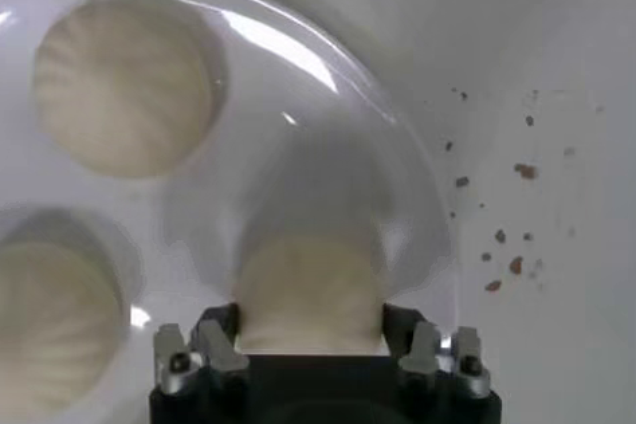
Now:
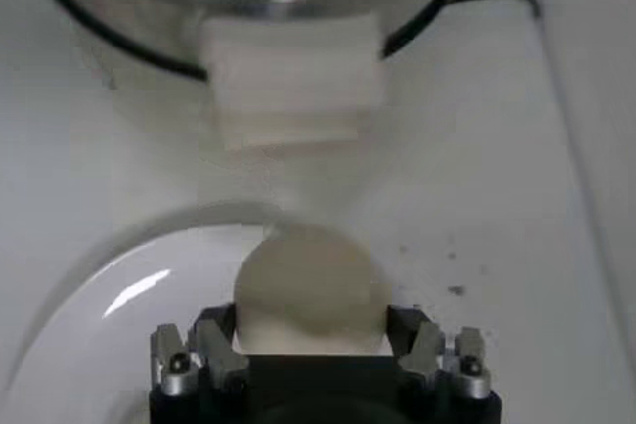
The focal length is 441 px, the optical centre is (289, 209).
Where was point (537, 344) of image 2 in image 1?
[630, 277]
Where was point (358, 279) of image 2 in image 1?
moved
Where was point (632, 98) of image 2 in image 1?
out of view
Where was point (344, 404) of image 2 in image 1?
on the gripper
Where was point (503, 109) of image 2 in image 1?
out of view
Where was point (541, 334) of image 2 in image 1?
out of view
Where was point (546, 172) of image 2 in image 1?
out of view
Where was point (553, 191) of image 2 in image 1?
out of view
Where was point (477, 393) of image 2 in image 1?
on the gripper
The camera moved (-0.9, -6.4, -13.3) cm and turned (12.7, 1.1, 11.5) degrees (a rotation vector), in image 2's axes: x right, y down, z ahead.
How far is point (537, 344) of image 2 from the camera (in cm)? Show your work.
Same point in image 1: (630, 277)
Lens distortion: small
Without the rotation = (630, 277) rotated by (-12.7, -1.1, -11.5) degrees = (648, 307)
Disparity in x = 648 − 537 = 111 px
Pixels from centre = 648 − 289 = 359 px
Depth = (focal length × move right − pixels from centre × move ahead) / disparity = (441 × (-0.9) − 359 × (-13.3)) / 111 = (-396.9 − (-4774.7)) / 111 = 4377.8 / 111 = 39.4 cm
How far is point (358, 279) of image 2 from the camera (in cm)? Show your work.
Same point in image 1: it moved, so can't triangulate
Depth by eye ≈ 21.8 cm
